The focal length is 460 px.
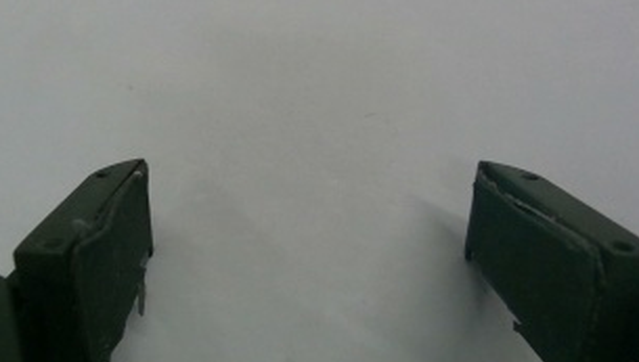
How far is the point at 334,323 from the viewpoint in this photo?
0.366 feet

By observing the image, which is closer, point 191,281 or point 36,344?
point 36,344

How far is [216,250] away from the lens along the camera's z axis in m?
0.115

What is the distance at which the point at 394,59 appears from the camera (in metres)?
0.152

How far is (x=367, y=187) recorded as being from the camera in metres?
0.130

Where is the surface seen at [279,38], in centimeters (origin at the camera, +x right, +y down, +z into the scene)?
(-1.4, -4.8, 15.0)

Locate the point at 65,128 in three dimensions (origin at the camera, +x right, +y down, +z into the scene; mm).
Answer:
(-73, -15, 124)

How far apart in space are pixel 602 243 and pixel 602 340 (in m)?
0.014

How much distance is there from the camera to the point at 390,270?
0.120 m

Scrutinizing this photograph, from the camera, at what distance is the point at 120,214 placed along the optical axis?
76 mm

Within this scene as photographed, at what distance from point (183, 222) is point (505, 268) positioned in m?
0.076

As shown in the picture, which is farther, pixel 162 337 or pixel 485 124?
pixel 485 124

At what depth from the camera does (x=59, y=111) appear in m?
0.126

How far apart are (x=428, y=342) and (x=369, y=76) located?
8.1 cm

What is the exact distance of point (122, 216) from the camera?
0.077 metres

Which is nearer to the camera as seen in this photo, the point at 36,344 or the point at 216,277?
the point at 36,344

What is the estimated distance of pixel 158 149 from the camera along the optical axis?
0.125 metres

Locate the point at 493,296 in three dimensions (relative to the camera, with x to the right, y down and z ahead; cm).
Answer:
(4.3, 2.9, 12.1)

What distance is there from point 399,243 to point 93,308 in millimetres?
80

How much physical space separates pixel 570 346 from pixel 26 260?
0.079 meters

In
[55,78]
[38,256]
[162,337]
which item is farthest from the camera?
[55,78]

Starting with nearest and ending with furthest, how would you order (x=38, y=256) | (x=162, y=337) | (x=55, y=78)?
1. (x=38, y=256)
2. (x=162, y=337)
3. (x=55, y=78)

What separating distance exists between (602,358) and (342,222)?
0.065 meters
